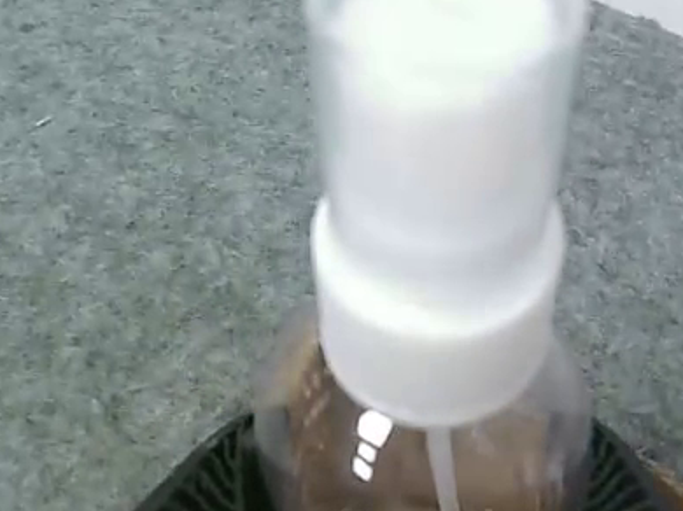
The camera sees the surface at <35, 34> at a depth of 29.6 cm.
